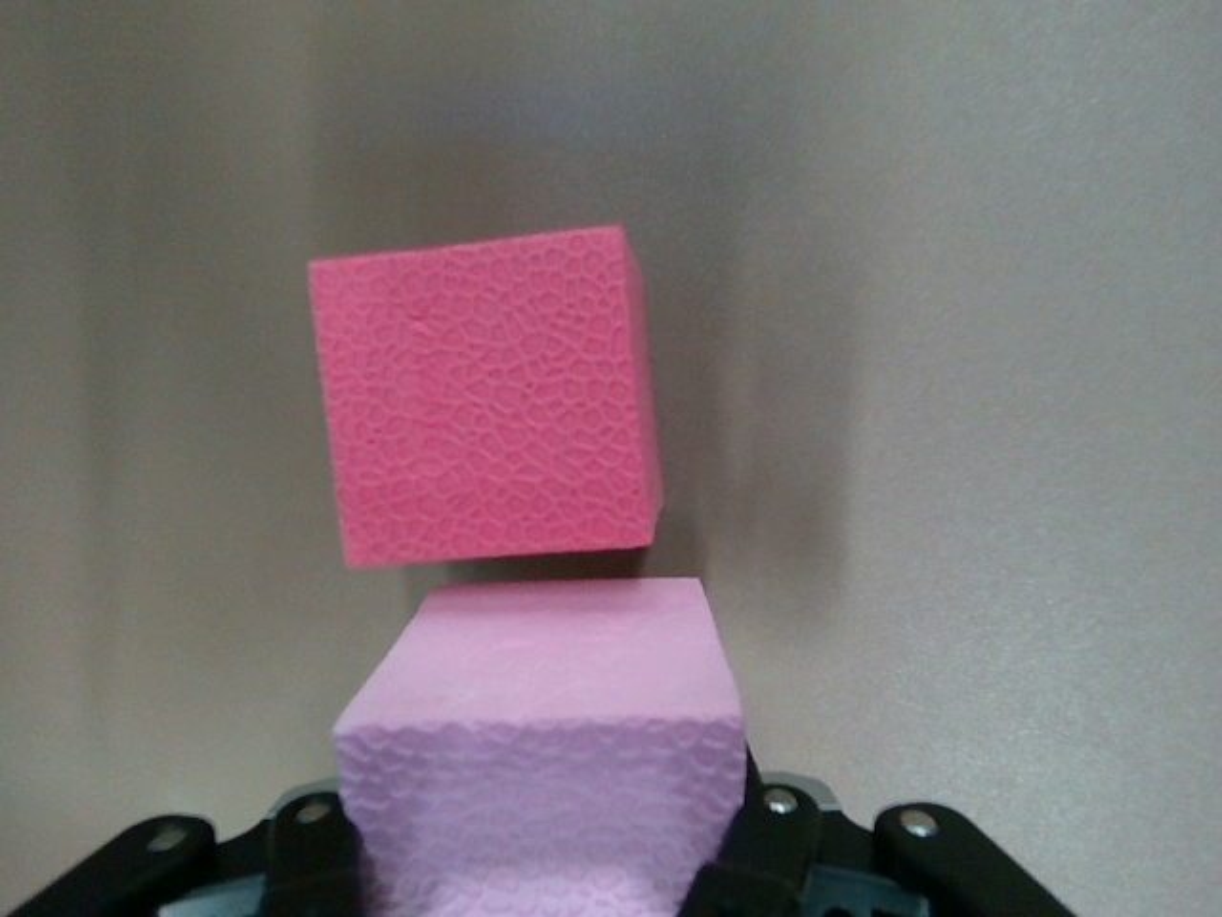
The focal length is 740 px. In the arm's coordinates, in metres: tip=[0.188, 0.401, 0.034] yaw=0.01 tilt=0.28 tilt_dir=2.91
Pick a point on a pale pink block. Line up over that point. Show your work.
Pale pink block: pixel (541, 749)
Where the gripper would land: (566, 730)
Gap right in the picture ~ 0.014 m, after correcting for the viewing angle (in raw pixels, the point is left of the landing spot)
Gap up in the picture ~ 0.020 m, after correcting for the viewing angle (in raw pixels, the point is below the landing spot)
Picture right, in the arm's axes = (cos(yaw), sin(yaw)) = (cos(0.01), sin(0.01)) = (1.000, 0.010)
Picture up, in the arm's axes = (-sin(yaw), cos(yaw)) = (-0.010, 1.000)
Move = gap right * picture right + gap up * picture up = 0.014 * (1.000, 0.010) + 0.020 * (-0.010, 1.000) = (0.014, 0.020) m
New position = tip + move = (0.188, 0.401) + (0.014, 0.020) = (0.202, 0.421) m
Distance to move = sqrt(0.014**2 + 0.020**2) = 0.024 m
Lined up before the move (within 0.02 m)? 0.024 >= 0.02, so no
